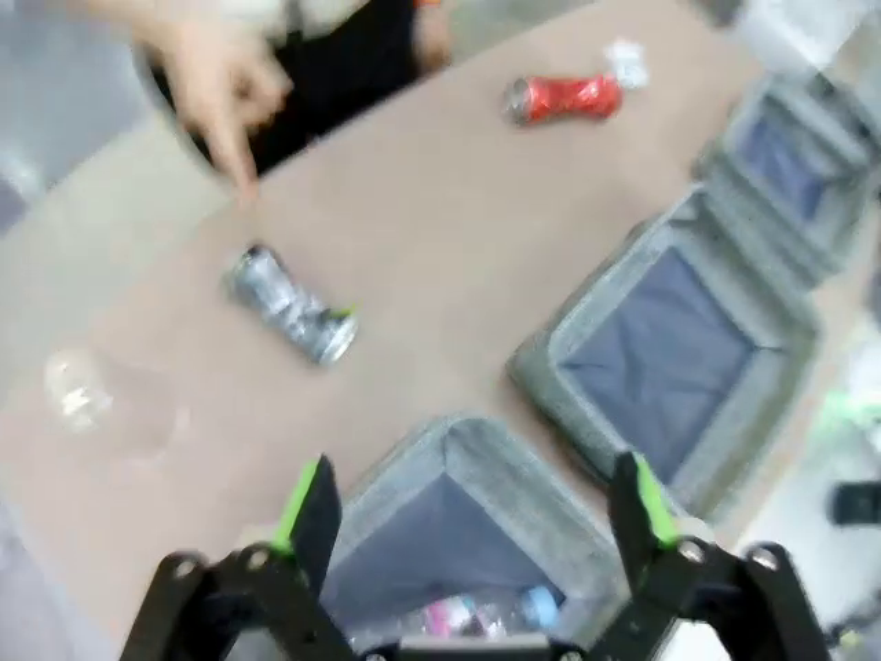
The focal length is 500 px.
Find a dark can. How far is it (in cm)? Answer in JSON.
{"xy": [292, 307], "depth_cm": 37.8}
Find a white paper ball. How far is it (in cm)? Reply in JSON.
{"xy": [627, 64], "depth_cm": 55.1}
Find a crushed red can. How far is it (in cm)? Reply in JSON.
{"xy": [562, 98], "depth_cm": 48.9}
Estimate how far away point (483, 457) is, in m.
0.393
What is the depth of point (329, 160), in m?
0.466
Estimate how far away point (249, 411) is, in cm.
39.0
